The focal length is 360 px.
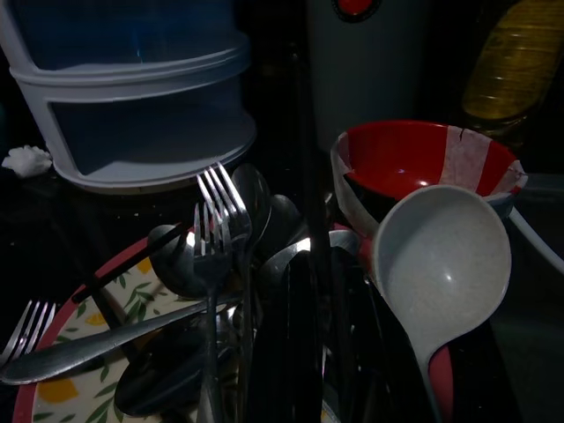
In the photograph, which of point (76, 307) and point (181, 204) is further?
point (181, 204)

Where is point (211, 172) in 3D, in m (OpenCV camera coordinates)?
(-0.054, -0.027, 0.267)

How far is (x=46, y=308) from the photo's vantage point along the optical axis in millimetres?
233

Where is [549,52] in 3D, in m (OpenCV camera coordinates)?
(0.267, -0.157, 0.357)

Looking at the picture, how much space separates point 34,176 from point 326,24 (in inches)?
13.64

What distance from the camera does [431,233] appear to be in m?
0.20

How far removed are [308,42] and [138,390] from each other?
1.107 feet

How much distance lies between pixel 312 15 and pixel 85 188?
282 mm

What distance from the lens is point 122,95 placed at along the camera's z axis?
29.9 centimetres

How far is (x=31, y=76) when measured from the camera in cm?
29.5

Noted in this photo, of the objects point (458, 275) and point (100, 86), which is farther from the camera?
point (100, 86)

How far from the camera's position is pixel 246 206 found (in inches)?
9.53

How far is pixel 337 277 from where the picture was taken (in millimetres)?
95

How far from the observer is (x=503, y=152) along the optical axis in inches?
9.78

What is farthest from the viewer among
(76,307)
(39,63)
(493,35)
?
(493,35)

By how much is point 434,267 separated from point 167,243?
17.0 centimetres

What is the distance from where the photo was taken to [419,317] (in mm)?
183

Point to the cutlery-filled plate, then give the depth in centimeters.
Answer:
(40, 388), 18.0 centimeters
